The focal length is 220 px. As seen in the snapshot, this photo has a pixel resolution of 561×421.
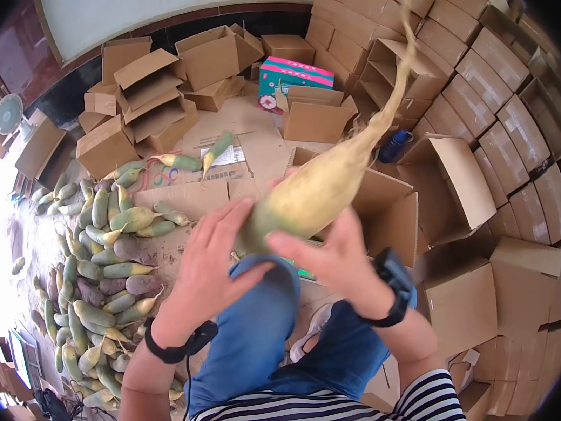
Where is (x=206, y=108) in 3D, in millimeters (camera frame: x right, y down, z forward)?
(-359, -507, 938)

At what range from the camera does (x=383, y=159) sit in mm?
992

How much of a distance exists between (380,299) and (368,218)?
57.0cm

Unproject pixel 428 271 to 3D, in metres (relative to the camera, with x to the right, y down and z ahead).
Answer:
(0.738, 0.299, 0.857)

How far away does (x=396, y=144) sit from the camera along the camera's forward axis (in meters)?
0.92

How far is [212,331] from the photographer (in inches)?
10.05

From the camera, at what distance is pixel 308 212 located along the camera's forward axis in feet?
0.50

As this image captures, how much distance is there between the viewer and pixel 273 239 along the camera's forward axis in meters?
0.18

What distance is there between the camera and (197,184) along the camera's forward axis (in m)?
0.79

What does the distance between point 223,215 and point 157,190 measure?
68.3cm

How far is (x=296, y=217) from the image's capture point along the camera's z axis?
0.526ft

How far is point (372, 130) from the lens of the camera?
4.48 inches

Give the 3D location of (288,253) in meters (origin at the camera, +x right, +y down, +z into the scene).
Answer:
(0.007, 0.035, 0.176)

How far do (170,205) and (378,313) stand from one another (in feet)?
2.55

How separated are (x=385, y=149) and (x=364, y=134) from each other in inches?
38.59

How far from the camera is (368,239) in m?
0.74

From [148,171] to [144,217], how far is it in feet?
0.97
